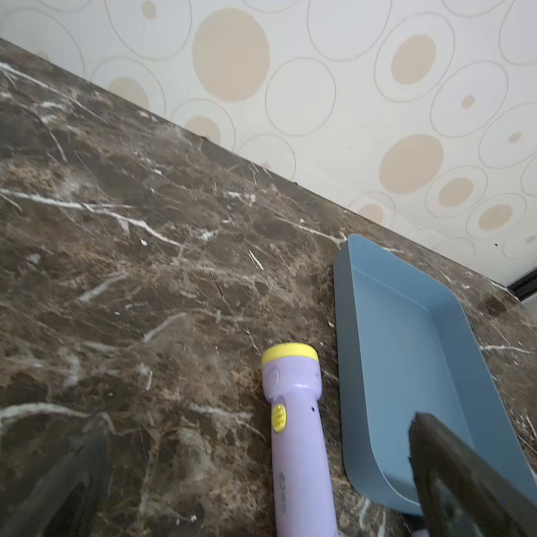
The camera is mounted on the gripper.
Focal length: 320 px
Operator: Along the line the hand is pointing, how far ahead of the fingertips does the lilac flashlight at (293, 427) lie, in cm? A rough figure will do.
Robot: 8 cm
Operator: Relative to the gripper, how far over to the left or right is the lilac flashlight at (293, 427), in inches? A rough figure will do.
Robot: right: 1 in
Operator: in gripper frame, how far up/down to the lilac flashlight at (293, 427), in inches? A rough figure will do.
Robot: down: 4 in
